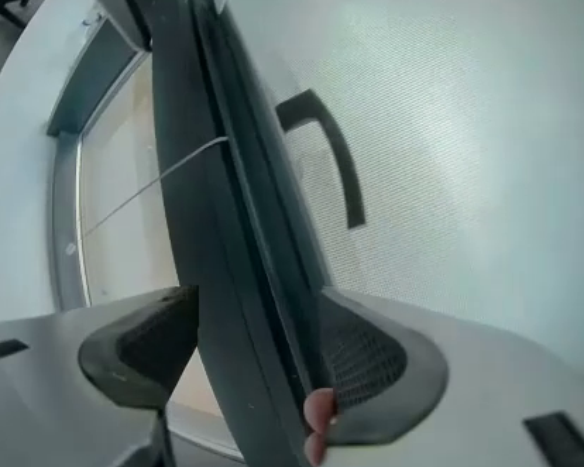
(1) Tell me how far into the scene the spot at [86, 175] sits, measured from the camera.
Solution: 17.2 inches
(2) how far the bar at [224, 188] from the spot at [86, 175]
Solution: 24.9 inches
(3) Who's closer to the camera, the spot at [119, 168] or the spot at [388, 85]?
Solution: the spot at [388, 85]
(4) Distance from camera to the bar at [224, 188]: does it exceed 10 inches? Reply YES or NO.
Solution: NO
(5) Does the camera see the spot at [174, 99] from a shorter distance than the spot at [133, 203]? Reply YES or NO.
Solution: YES
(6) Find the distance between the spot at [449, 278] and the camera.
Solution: 6.4 inches
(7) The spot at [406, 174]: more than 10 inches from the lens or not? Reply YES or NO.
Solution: NO
